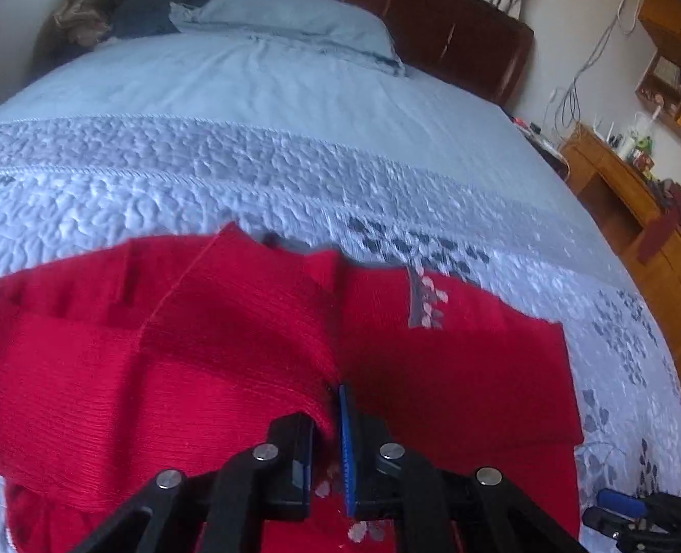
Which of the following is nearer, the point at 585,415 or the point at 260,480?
the point at 260,480

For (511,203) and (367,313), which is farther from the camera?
(511,203)

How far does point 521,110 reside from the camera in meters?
1.545

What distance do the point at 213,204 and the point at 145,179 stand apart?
3.45 inches

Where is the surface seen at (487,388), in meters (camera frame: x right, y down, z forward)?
(0.126, 0.091, 0.233)

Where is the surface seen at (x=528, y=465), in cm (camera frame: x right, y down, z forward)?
(16.3, 15.4, 19.5)

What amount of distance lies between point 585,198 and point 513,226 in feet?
6.031

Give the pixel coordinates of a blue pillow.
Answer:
[286,17]

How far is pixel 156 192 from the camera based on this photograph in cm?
26.8

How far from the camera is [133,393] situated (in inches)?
5.55

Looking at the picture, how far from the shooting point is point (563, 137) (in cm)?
162.1

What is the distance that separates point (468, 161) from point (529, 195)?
16.7 centimetres

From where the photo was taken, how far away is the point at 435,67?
1.245 meters

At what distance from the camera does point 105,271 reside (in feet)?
0.612

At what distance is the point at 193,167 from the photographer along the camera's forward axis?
313mm

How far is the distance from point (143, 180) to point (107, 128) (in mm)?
168

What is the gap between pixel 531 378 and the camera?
256 millimetres

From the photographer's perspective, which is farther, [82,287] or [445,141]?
[445,141]
